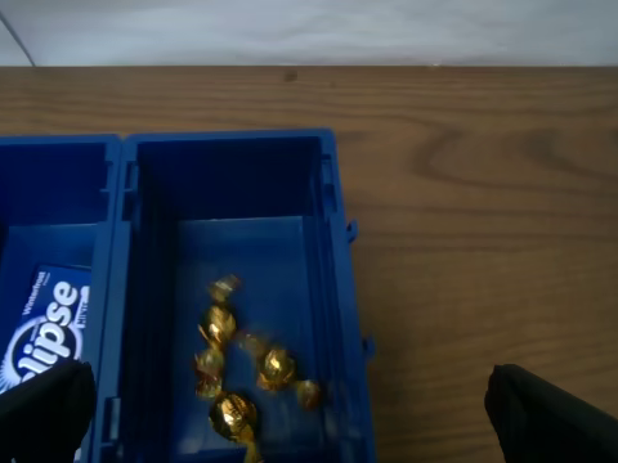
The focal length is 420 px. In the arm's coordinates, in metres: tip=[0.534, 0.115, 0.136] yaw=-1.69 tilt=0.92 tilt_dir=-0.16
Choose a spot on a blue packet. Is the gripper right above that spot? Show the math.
Blue packet: at (30, 345)
Where the gripper would land: (280, 398)
Gap right in the image: about -0.111 m
Gap up in the image: about 0.015 m
Image right, in the arm's axes = (cos(yaw), sin(yaw)) = (cos(-1.69), sin(-1.69)) = (-0.119, -0.993)
Image up, in the arm's axes = (-sin(yaw), cos(yaw)) = (0.993, -0.119)
Move = gap right * image right + gap up * image up = -0.111 * (-0.119, -0.993) + 0.015 * (0.993, -0.119) = (0.028, 0.108) m
Goal = tip + move = (0.534, 0.115) + (0.028, 0.108) = (0.562, 0.223) m
Distance to move = sqrt(0.028^2 + 0.108^2) = 0.112 m
Lined up (within 0.02 m)? 0.112 >= 0.02, so no
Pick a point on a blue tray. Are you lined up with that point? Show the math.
Blue tray: at (231, 145)
Where the gripper would land: (280, 398)
Gap right in the image: about -0.030 m
Gap up in the image: about 0.108 m
Image right, in the arm's axes = (cos(yaw), sin(yaw)) = (cos(-1.69), sin(-1.69)) = (-0.119, -0.993)
Image up, in the arm's axes = (-sin(yaw), cos(yaw)) = (0.993, -0.119)
Move = gap right * image right + gap up * image up = -0.030 * (-0.119, -0.993) + 0.108 * (0.993, -0.119) = (0.111, 0.017) m
Goal = tip + move = (0.534, 0.115) + (0.111, 0.017) = (0.645, 0.132) m
Distance to move = sqrt(0.111^2 + 0.017^2) = 0.112 m
Lined up (within 0.02 m)? 0.112 >= 0.02, so no
